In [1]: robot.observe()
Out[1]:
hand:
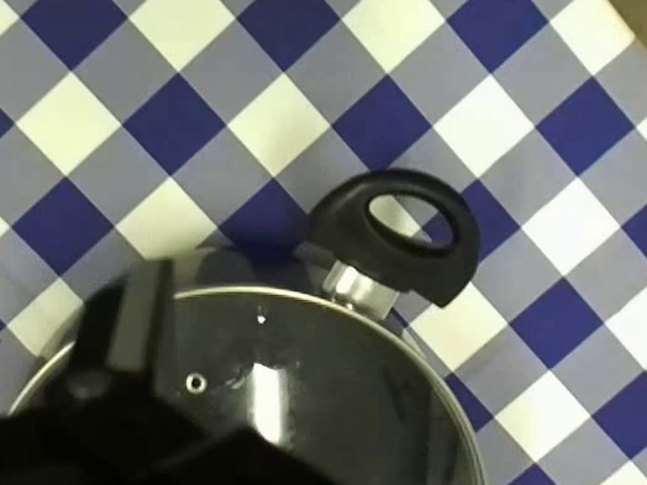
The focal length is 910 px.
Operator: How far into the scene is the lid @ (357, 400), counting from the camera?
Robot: 54.6 cm
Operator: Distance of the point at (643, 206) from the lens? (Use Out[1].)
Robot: 55.0 cm
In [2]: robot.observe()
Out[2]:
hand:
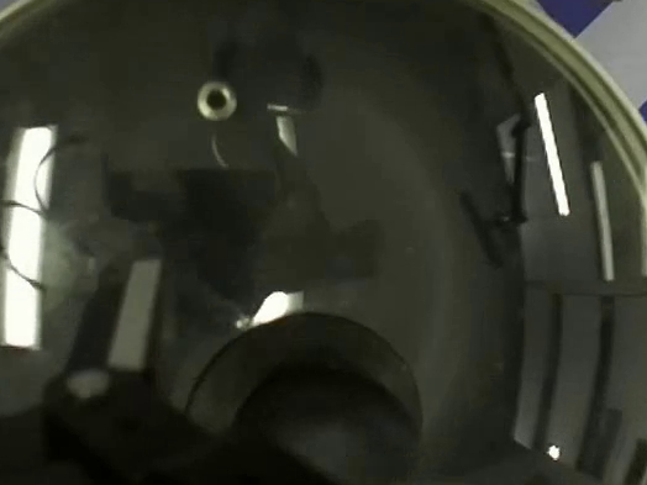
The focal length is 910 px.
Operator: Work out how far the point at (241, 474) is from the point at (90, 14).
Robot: 15.9 cm
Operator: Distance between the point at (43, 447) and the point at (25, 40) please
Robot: 13.8 cm
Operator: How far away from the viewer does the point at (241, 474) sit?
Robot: 9.3 cm
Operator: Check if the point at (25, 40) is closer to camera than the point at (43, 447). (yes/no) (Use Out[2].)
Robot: no
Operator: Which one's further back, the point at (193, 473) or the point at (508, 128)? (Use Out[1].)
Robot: the point at (508, 128)
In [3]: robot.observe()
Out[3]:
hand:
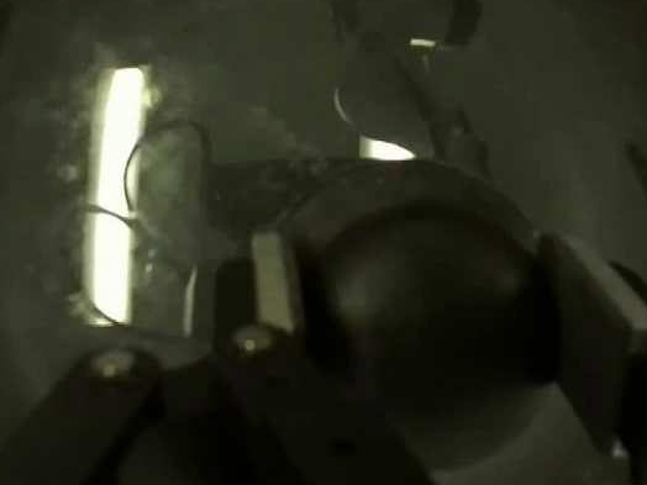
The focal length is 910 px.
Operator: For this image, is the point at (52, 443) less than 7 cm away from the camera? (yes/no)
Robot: no
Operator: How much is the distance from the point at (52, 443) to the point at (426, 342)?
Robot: 7.0 cm
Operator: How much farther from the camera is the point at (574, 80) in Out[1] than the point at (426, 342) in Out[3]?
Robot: 37.0 cm
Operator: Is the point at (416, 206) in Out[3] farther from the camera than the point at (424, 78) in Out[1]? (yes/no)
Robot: no
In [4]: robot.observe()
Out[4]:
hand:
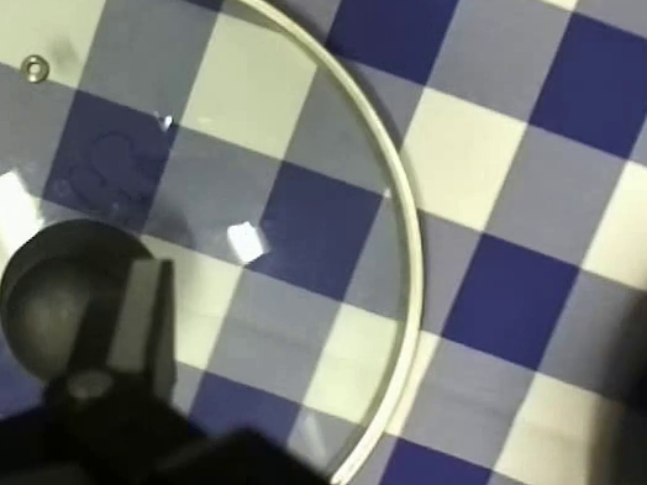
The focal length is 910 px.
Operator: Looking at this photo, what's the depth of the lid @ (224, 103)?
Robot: 32.8 cm
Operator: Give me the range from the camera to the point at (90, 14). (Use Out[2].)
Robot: 22.1 cm
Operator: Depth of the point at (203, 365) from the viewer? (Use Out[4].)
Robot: 35.0 cm
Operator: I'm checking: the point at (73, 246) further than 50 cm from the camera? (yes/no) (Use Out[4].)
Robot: no
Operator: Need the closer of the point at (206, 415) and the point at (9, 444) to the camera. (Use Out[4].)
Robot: the point at (9, 444)
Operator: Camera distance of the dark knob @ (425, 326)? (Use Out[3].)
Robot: 15.2 cm
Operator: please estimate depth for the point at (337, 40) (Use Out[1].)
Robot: 50.0 cm
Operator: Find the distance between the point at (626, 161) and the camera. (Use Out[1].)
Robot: 54.1 cm
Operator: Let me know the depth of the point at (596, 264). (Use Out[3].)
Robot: 15.8 cm
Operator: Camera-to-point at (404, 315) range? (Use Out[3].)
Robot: 15.2 cm
